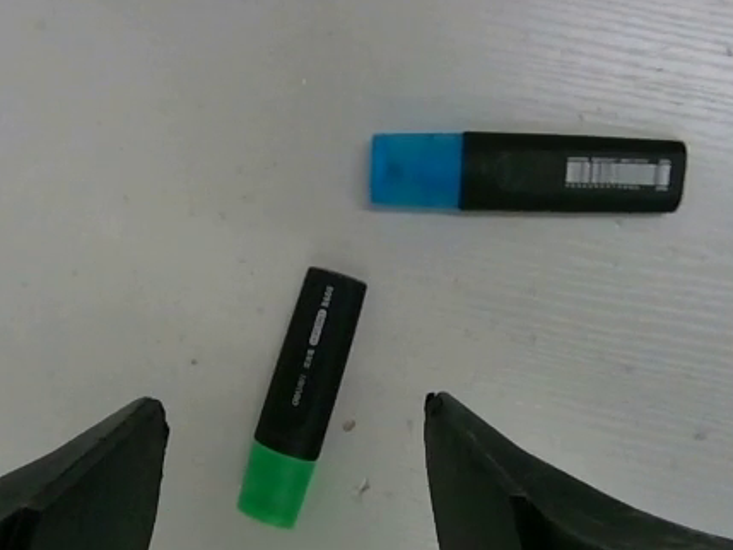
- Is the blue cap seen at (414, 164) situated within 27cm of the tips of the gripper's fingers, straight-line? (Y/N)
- Y
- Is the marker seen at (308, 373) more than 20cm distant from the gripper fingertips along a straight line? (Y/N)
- N
